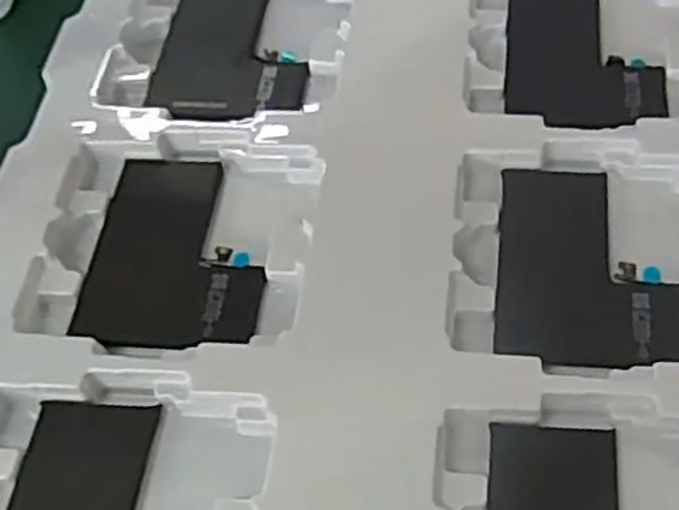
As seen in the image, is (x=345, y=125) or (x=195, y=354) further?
(x=345, y=125)

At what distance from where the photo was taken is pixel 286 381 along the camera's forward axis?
0.811 ft

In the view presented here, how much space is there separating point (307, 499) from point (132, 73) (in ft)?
0.657

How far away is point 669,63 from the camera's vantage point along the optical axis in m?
0.313

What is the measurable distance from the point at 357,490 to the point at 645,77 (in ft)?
0.651

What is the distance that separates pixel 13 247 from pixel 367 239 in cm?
12.0

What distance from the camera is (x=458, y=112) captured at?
0.304 m

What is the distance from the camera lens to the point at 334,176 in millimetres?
294

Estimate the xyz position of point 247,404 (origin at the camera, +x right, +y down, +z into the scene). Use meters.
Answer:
(-0.027, 0.046, 0.248)

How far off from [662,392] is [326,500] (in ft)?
0.336

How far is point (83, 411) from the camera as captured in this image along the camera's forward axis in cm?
26.0

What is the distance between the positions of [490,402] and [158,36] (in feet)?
0.725

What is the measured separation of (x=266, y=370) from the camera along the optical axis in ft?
0.822

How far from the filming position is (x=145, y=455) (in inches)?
9.88

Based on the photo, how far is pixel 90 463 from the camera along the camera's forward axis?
250 mm

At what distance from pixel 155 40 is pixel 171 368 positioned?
16.6 cm

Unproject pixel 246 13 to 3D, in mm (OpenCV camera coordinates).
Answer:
(-37, -100, 363)

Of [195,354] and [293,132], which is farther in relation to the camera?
[293,132]

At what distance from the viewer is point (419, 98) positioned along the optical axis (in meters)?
0.309

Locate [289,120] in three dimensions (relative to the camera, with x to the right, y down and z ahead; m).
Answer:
(-0.017, -0.049, 0.314)
